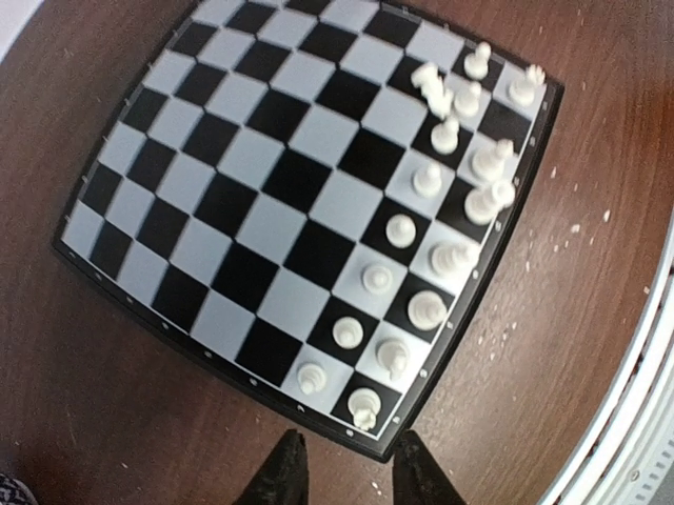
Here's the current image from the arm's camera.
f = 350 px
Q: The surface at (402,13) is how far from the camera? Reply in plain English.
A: In this image, the depth of the surface at (402,13) is roughly 203 mm.
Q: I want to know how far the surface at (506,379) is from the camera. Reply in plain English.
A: The surface at (506,379) sits 206 mm from the camera.
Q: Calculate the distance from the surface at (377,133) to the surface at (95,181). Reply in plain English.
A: The surface at (95,181) lies at a distance from the surface at (377,133) of about 197 mm.
